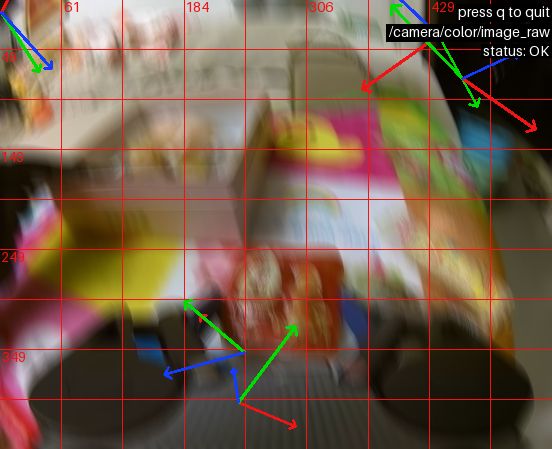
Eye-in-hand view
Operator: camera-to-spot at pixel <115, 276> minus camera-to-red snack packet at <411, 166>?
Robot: -89 mm
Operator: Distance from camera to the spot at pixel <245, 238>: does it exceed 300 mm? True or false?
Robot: False
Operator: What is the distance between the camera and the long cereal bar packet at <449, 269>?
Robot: 160 mm
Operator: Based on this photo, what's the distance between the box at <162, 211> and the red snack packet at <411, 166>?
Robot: 267 mm
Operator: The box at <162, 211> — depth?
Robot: 175 mm
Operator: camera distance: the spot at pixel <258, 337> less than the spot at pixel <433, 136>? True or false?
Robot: True
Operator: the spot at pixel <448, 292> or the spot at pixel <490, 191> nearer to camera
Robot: The spot at pixel <448, 292>
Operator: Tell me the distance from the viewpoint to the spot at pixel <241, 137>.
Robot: 324 mm
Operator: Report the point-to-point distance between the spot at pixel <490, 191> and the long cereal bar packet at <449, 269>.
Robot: 1134 mm
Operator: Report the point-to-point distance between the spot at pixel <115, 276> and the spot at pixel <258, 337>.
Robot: 141 mm
